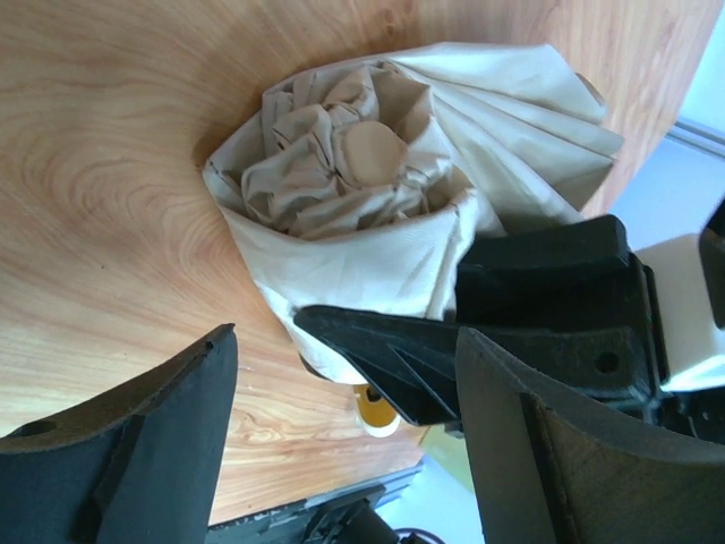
Estimate the true distance between the spot at pixel column 552, row 406 and the spot at pixel column 359, row 113. A rough figure will do. Don't use digits. Answer: Eleven centimetres
Need the farther of the spot at pixel column 491, row 475 and the spot at pixel column 303, row 265 from the camera. Answer: The spot at pixel column 303, row 265
Who is nearer to the camera, the spot at pixel column 552, row 406 or the spot at pixel column 679, row 363? Answer: The spot at pixel column 552, row 406
